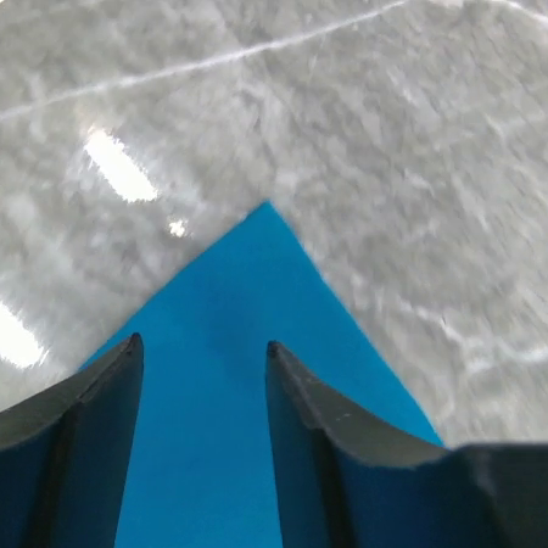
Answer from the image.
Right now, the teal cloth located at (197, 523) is 17.6 cm from the gripper tips.
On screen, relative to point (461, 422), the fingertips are higher.
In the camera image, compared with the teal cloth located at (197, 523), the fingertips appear higher.
